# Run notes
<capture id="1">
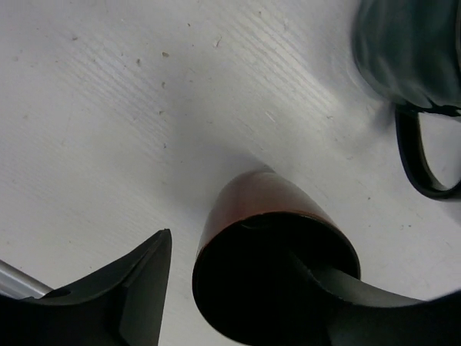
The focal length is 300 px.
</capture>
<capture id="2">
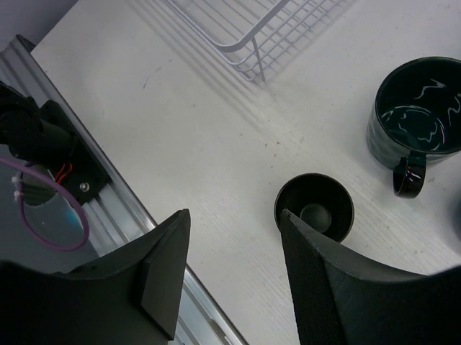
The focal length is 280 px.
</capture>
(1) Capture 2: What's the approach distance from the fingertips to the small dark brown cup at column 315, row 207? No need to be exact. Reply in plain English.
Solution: 9 cm from the fingertips.
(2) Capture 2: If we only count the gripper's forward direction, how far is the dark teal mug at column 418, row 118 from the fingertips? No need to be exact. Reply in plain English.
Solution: Roughly 16 cm.
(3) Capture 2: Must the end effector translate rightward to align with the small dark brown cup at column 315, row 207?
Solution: Yes
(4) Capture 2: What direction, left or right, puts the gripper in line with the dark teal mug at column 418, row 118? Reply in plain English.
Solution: Right, that's it.
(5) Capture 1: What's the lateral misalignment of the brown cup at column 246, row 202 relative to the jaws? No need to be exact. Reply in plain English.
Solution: 1 cm to the right to line up with the brown cup at column 246, row 202.
